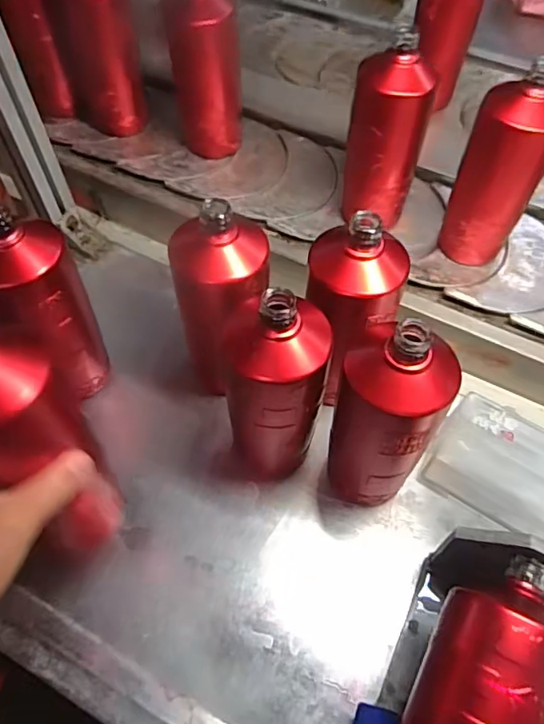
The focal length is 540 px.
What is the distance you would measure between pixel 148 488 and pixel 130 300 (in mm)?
288

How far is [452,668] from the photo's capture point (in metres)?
0.34

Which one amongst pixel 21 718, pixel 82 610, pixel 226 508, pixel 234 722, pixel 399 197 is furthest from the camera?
pixel 21 718

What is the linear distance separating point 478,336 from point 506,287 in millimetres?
85

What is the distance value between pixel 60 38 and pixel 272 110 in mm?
303

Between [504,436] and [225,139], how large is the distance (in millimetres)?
515

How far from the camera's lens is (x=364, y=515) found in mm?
504

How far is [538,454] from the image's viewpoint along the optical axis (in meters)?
0.49

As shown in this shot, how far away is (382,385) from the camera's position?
0.38 m

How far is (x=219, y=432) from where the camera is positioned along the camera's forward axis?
55.1cm

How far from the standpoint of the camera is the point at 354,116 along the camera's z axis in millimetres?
578

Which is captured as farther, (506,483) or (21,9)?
(21,9)

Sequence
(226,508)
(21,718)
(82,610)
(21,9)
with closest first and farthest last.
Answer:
(82,610), (226,508), (21,9), (21,718)

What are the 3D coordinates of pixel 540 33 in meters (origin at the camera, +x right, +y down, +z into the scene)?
(0.497, -0.608, 1.015)

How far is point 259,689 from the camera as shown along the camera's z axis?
417 millimetres

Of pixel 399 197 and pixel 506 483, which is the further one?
pixel 399 197

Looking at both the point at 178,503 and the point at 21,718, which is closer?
the point at 178,503

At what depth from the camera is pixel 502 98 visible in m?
0.52

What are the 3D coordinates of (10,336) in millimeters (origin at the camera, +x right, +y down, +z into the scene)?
(-219, -21, 453)

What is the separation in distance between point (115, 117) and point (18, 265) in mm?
410

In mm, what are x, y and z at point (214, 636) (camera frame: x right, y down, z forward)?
(-48, 228, 438)

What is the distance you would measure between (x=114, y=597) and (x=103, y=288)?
39.1 cm

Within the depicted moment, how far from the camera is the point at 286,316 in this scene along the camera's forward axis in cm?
37.3
